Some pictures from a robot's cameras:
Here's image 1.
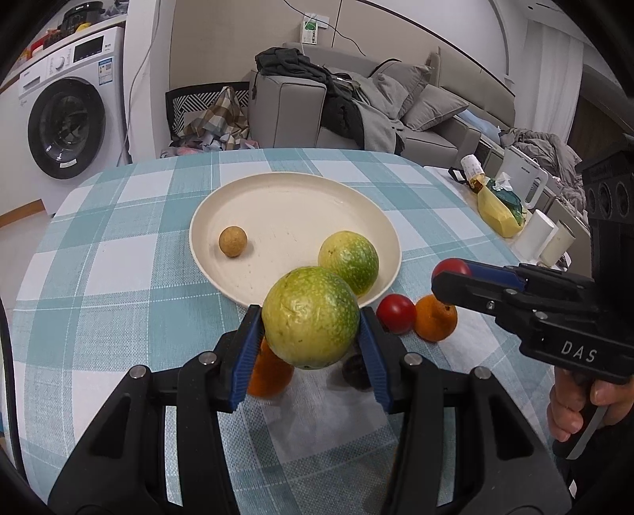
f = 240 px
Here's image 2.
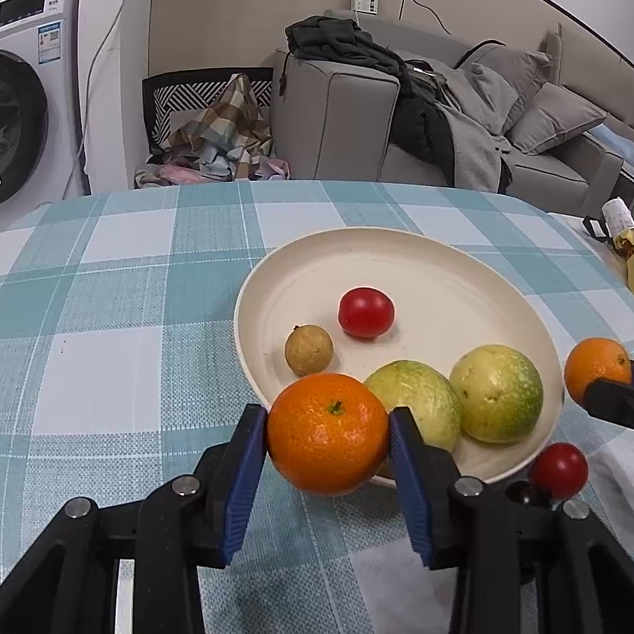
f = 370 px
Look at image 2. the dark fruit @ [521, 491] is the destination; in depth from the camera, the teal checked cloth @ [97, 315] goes closer
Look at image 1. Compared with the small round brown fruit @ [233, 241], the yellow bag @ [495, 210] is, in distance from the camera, farther.
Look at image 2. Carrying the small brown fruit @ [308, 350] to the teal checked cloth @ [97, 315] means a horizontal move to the left in the frame.
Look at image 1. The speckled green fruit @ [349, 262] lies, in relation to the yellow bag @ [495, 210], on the left side of it in the image.
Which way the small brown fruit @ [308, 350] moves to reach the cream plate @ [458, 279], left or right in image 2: right.
